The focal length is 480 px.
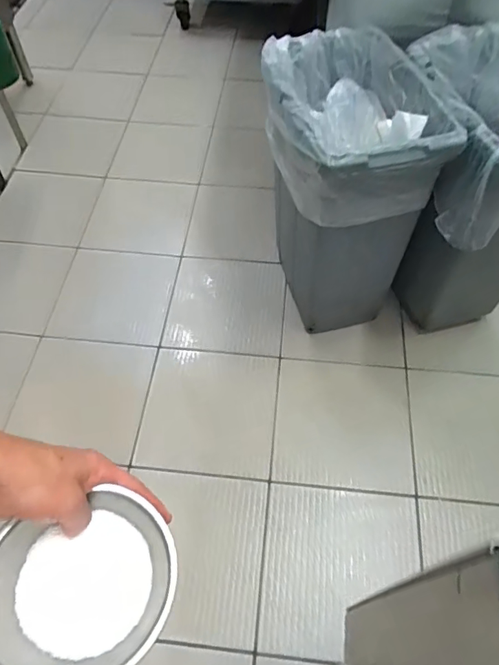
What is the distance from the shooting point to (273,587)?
917 millimetres

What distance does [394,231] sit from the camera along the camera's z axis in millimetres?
953

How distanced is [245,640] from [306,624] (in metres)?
0.114

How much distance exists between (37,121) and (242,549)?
5.174 feet

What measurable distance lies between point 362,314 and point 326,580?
59.7 centimetres

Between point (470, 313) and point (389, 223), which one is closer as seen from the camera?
point (389, 223)

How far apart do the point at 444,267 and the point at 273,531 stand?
0.622 meters

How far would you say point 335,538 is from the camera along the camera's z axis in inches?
37.82

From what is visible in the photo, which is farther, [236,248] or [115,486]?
[236,248]

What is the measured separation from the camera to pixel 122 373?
3.954ft

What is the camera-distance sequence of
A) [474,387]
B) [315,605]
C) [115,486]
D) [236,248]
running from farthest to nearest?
[236,248]
[474,387]
[315,605]
[115,486]

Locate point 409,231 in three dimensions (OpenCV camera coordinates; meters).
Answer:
(0.315, -0.199, 0.949)

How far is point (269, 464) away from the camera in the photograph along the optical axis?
1030mm

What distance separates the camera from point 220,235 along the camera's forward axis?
1.539 metres

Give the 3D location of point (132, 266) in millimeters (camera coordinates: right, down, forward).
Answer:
(-349, -197, 1433)

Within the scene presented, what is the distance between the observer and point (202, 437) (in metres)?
1.072

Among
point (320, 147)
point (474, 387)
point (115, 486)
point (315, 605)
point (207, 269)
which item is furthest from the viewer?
point (207, 269)

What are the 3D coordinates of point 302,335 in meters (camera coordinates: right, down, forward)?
(0.134, 0.007, 1.210)

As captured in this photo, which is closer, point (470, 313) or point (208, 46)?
point (470, 313)

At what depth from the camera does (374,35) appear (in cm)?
92.8

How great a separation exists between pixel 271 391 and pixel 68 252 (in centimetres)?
73.5

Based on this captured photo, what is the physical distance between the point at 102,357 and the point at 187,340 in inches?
8.70

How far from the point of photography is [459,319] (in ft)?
3.811
